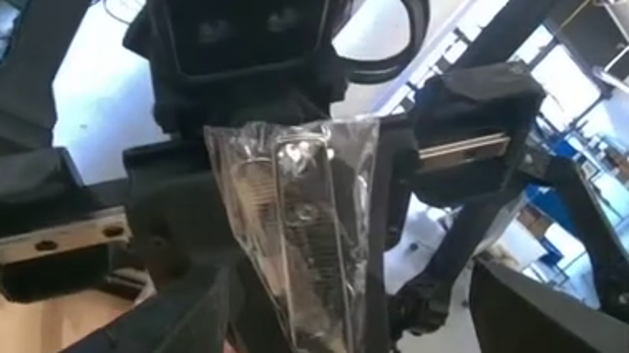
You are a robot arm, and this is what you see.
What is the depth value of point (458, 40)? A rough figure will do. 4.87 m
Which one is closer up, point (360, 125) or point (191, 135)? point (360, 125)
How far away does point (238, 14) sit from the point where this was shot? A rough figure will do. 0.14 m
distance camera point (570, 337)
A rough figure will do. 0.07 m
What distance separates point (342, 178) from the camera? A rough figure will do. 0.12 m
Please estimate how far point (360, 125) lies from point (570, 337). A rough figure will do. 0.06 m
